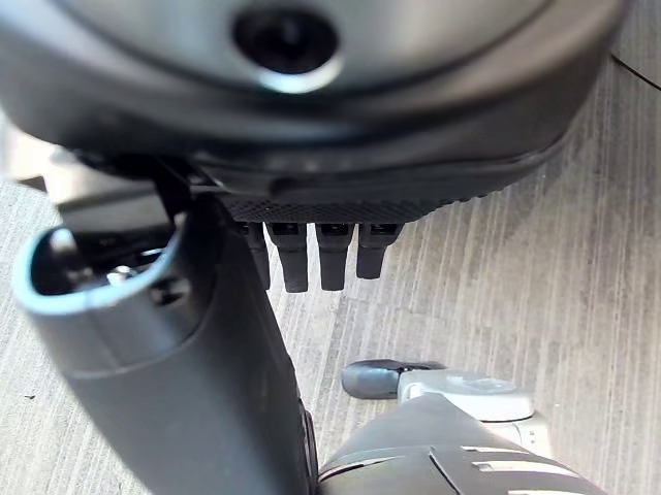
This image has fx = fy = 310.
**Question:** Which one is less deep in the scene, point (x=465, y=293) or point (x=544, y=28)?
**Answer:** point (x=544, y=28)

**Question:** Compute the norm of the vector from point (x=265, y=461) to point (x=136, y=125). (Unit: centimeters) Roughly is fine.
**Answer:** approximately 7 centimetres

**Question:** Give the 3D distance separating point (x=624, y=260) and point (x=544, y=28). (Unit: centimeters) Roughly is fine.
**Answer:** approximately 72 centimetres

**Question:** 43 centimetres — is point (x=308, y=315) closer than that to the camera? Reply YES or NO.
**Answer:** NO

**Question:** Report the depth value at point (x=483, y=321). (Unit: centimeters) Roughly is fine.
**Answer:** approximately 56 centimetres

**Question:** Check which of point (x=265, y=461) and point (x=624, y=260) is farther from the camera.
**Answer:** point (x=624, y=260)

